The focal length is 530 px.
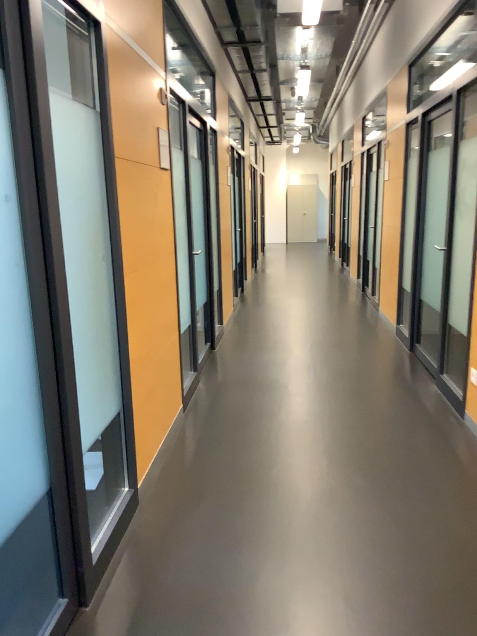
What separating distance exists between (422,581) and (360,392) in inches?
77.0

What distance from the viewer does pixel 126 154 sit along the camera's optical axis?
2.33 metres

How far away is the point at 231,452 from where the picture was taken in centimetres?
299

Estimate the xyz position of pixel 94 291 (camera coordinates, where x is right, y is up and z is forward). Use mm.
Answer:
(-566, 99, 2057)

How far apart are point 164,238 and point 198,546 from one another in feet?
5.15

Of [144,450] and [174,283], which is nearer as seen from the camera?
[144,450]

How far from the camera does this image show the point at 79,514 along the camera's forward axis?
5.89ft

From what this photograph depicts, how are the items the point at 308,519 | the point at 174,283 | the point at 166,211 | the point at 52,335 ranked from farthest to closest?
the point at 174,283, the point at 166,211, the point at 308,519, the point at 52,335

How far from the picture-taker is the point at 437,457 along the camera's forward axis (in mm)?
2873

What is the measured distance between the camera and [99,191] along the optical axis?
83.5 inches

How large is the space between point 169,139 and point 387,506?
2.38m

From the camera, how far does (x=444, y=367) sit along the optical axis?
146 inches

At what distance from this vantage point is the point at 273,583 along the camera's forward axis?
1.95 meters

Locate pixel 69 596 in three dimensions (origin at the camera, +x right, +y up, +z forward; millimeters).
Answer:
(-563, -927, 1747)

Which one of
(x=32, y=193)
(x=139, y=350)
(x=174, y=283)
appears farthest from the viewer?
(x=174, y=283)

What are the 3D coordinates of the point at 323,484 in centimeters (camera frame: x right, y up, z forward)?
(41, -83, 262)

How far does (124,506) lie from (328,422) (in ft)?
4.91

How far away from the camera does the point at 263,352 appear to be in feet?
16.2

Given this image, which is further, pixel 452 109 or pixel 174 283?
pixel 452 109

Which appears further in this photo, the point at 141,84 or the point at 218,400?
the point at 218,400

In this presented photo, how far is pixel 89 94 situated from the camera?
2062 mm

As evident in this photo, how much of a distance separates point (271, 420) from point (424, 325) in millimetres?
1576

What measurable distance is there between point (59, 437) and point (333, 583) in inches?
44.3
